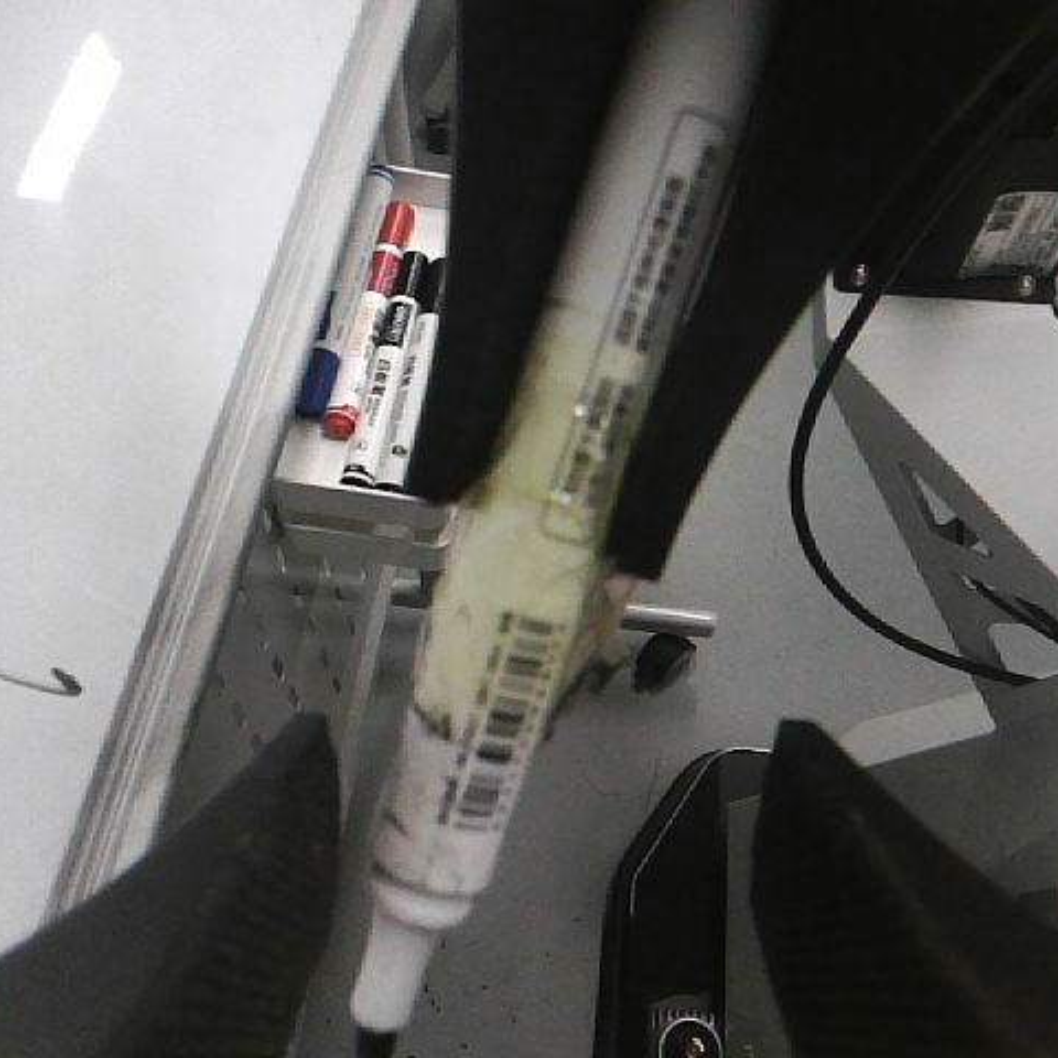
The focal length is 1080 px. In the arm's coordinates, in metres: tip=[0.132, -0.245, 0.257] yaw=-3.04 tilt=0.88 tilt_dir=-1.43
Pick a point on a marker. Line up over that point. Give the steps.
Marker: at (508, 660)
Where the gripper would land: (551, 794)
Gap right in the image ≈ -0.004 m
Gap up in the image ≈ 0.007 m
Image right, in the arm's axes = (cos(yaw), sin(yaw)) = (cos(-3.04), sin(-3.04)) = (-0.995, -0.101)
Image up, in the arm's axes = (-sin(yaw), cos(yaw)) = (0.101, -0.995)
Move = gap right × image right + gap up × image up = -0.004 × (-0.995, -0.101) + 0.007 × (0.101, -0.995) = (0.005, -0.007) m
Target = tip + move = (0.132, -0.245) + (0.005, -0.007) = (0.137, -0.252) m
Distance to move = √(0.005² + (-0.007)²) = 0.009 m
Lined up before moving (within 0.02 m)? 0.009 < 0.02, so yes
